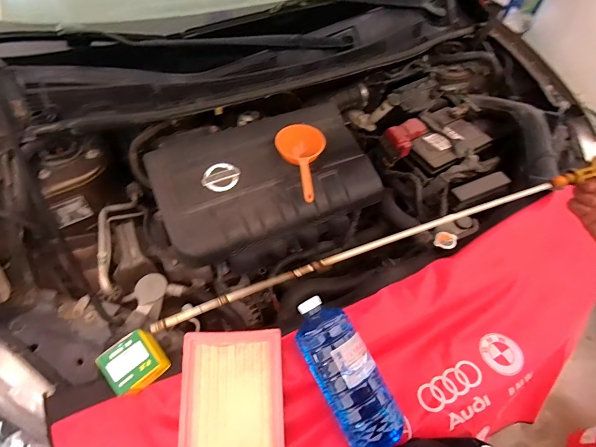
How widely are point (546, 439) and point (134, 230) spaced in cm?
159.8

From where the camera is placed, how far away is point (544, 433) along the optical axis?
1265mm

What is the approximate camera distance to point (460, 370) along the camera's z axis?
667mm

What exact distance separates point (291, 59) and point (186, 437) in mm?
831

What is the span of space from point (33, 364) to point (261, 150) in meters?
0.591

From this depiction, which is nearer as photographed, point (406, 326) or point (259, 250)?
point (406, 326)

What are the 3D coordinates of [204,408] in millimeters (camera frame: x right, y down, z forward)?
(-153, 303, 543)

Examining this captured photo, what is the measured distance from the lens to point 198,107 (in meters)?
0.790

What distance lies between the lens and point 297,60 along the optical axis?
0.848 meters

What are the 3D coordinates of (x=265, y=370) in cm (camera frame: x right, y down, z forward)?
(-5.7, 25.4, 57.6)

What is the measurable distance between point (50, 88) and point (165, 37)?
0.281m

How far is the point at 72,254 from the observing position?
2.521 feet

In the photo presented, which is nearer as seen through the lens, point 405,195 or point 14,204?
point 14,204

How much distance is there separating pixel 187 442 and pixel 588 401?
176.1cm

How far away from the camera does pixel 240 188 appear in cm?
73.0

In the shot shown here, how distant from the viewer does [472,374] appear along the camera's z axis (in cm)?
66.6

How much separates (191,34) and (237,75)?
14.1 centimetres

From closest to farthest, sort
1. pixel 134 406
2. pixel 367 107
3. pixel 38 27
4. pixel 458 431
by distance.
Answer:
pixel 134 406, pixel 458 431, pixel 38 27, pixel 367 107

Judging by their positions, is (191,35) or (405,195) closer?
(191,35)

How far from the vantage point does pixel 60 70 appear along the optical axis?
76.2cm

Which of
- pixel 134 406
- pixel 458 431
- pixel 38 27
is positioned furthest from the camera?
pixel 38 27

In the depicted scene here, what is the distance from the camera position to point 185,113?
0.778 meters

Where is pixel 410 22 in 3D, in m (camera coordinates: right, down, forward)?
(0.326, -0.582, 0.972)
